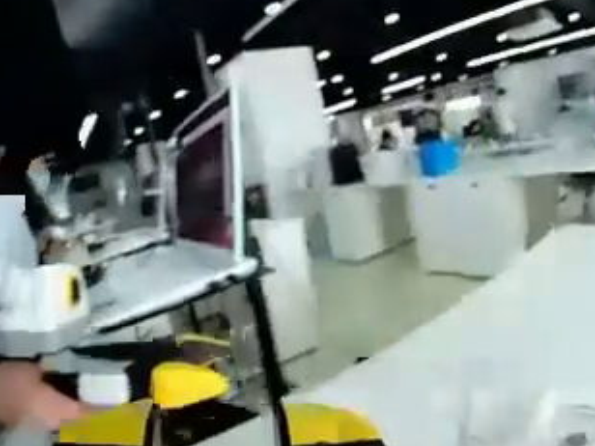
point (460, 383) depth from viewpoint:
0.48 metres.
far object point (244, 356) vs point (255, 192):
Point (255, 192).
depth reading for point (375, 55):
4.87 metres.
